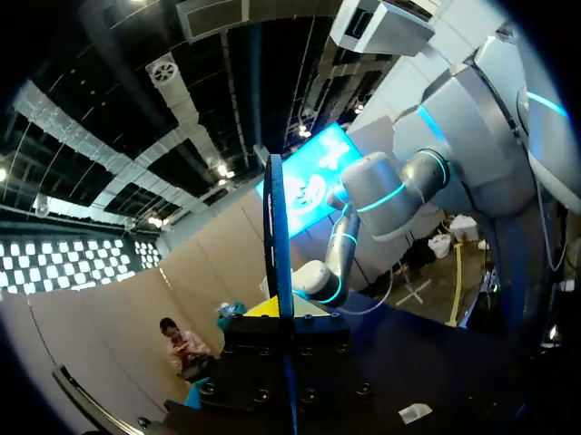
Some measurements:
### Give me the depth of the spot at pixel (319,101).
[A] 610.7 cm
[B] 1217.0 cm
[A] 610.7 cm

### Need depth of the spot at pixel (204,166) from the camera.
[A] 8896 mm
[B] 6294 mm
[B] 6294 mm

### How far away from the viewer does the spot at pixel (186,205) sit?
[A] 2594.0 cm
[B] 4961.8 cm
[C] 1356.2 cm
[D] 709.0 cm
[D] 709.0 cm

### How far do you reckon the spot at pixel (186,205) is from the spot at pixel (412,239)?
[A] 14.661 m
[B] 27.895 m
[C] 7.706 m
[C] 7.706 m

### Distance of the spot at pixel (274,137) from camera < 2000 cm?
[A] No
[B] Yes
[B] Yes

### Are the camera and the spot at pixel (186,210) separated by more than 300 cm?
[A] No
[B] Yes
[B] Yes

